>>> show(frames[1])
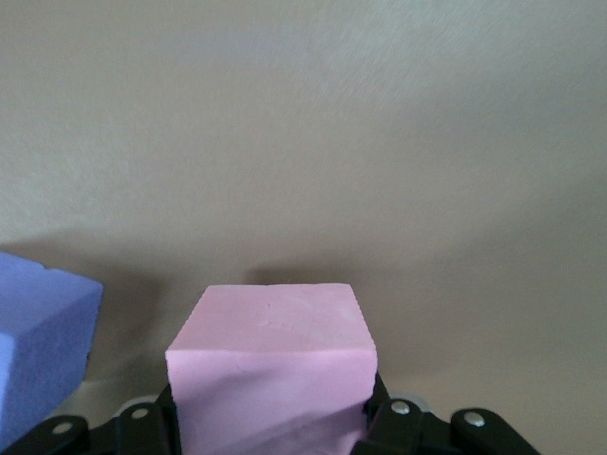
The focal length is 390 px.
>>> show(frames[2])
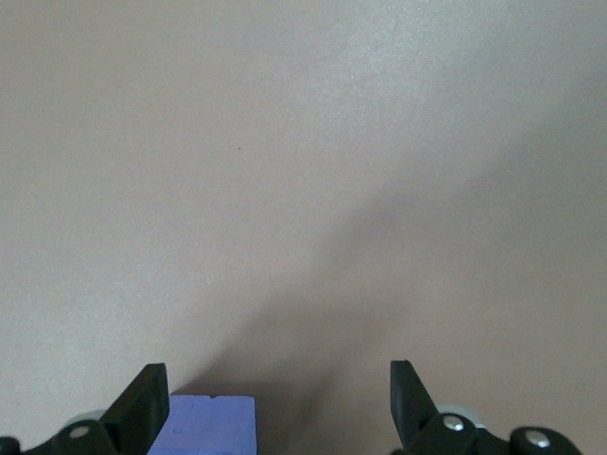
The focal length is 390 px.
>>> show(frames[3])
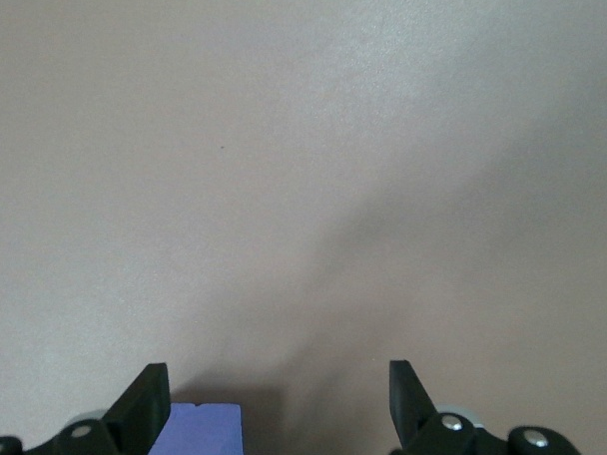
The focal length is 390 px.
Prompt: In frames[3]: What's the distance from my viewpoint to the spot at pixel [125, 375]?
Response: around 0.257 metres

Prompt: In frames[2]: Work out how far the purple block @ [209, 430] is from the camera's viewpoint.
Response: around 0.224 metres

